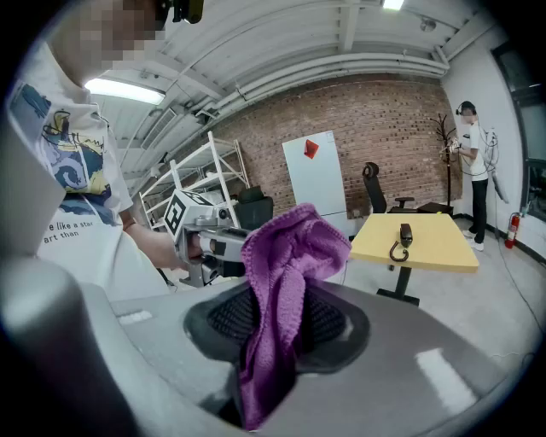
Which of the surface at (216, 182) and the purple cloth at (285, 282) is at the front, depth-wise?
purple cloth at (285, 282)
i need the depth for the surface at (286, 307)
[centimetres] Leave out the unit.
8.3
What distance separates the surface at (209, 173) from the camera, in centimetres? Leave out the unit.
164.9
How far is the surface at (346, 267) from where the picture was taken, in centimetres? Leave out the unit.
138.5
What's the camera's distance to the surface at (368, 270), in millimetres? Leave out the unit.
1229
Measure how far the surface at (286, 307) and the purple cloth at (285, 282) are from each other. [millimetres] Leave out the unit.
18
